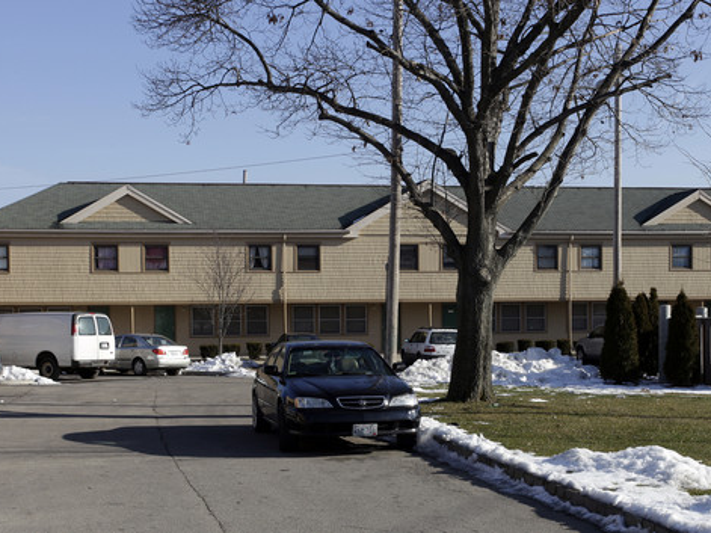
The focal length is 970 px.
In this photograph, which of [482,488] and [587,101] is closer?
[482,488]

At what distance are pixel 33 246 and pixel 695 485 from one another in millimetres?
36593

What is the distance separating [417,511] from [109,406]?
12483 mm

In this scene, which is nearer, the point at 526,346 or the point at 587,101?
the point at 587,101

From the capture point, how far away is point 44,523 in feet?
28.0

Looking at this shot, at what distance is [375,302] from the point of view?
44.2 meters

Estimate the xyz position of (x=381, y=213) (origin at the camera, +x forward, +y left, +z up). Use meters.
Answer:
(43.48, -1.15, 2.37)

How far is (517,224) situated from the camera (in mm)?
44461

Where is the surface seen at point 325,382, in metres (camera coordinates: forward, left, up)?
(13.21, 0.41, -1.58)

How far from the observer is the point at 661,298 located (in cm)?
4464

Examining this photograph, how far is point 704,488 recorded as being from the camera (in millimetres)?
9065

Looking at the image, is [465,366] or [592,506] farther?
[465,366]

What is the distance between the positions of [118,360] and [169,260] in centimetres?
945

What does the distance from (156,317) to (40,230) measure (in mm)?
6317

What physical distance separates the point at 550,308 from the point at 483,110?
2985cm

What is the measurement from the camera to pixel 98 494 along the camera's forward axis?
9.89 meters

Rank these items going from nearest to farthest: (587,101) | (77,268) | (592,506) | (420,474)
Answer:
1. (592,506)
2. (420,474)
3. (587,101)
4. (77,268)

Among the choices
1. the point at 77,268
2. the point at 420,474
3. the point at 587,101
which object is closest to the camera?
the point at 420,474

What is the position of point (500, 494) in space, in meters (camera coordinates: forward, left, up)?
(9.82, -1.47, -2.31)

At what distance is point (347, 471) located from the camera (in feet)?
37.1

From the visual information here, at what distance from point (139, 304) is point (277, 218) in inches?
282

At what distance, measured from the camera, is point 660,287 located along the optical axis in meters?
44.4

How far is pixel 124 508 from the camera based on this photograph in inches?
362
